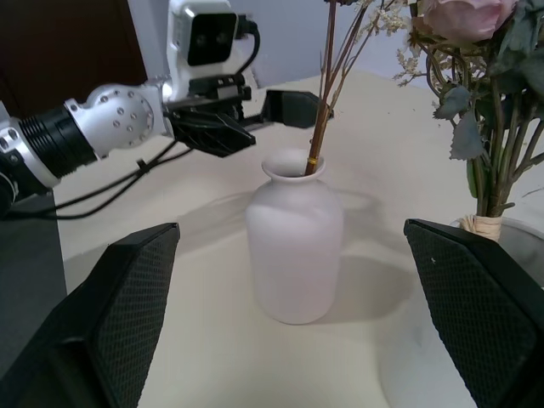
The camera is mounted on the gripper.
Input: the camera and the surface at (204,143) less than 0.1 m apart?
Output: no
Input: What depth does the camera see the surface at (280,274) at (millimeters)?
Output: 253
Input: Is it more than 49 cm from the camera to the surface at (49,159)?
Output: no
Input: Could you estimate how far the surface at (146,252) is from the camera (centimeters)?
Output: 7.7
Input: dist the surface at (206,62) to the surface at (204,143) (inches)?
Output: 2.4
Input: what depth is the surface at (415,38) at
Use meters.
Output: 0.152
